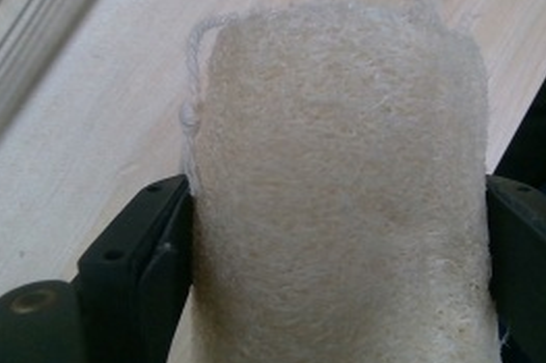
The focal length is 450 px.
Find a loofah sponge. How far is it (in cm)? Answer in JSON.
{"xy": [339, 229], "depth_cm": 7.9}
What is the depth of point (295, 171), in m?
0.079
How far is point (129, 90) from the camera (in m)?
0.173
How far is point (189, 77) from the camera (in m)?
0.180
